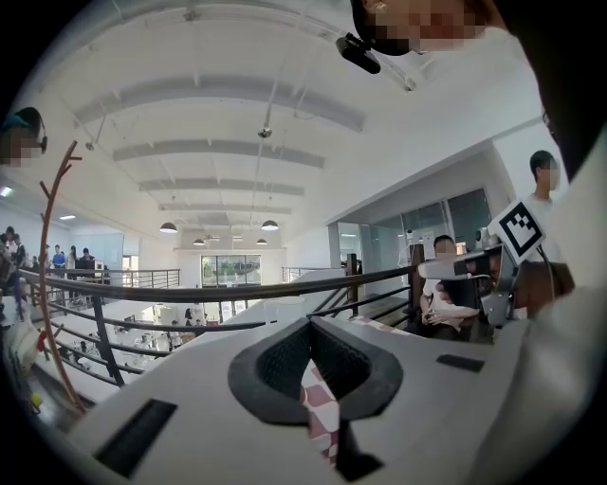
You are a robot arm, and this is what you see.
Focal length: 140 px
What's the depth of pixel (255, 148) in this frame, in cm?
289.4 cm
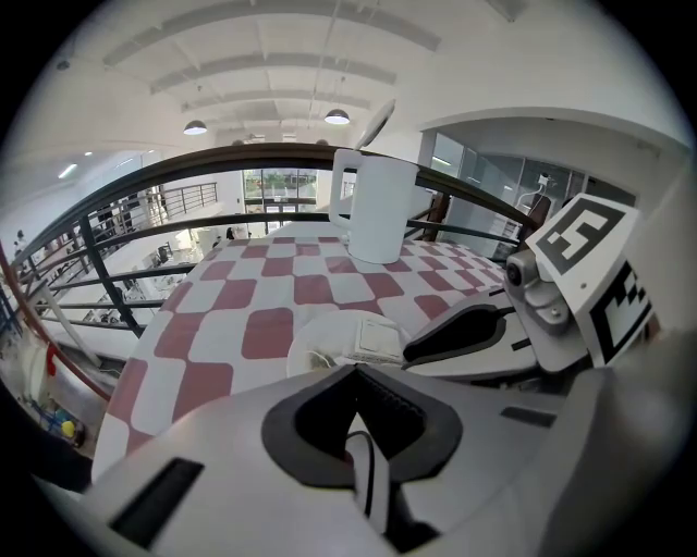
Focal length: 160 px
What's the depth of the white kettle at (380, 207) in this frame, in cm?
32.7 cm
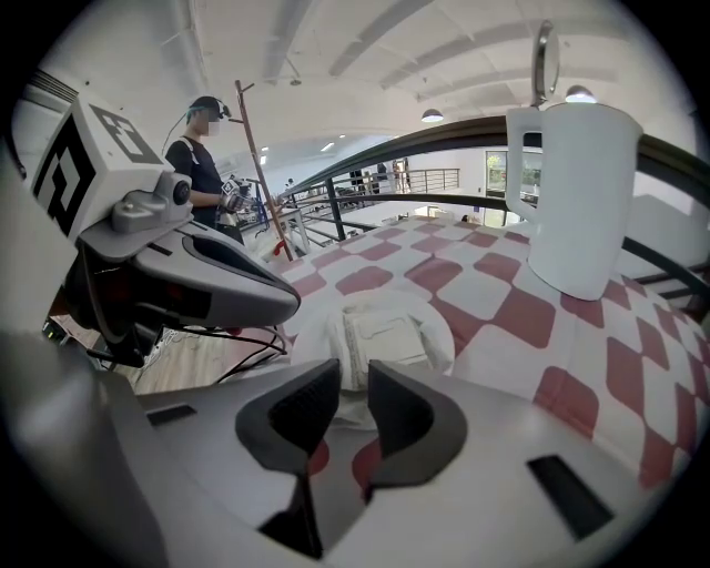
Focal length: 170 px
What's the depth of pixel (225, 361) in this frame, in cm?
16.1 cm
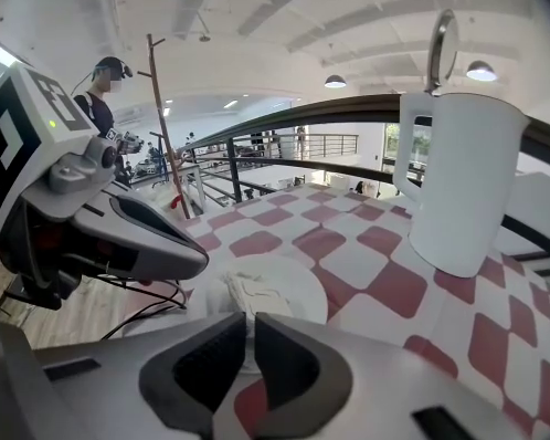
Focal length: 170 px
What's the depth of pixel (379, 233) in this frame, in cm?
28.5 cm
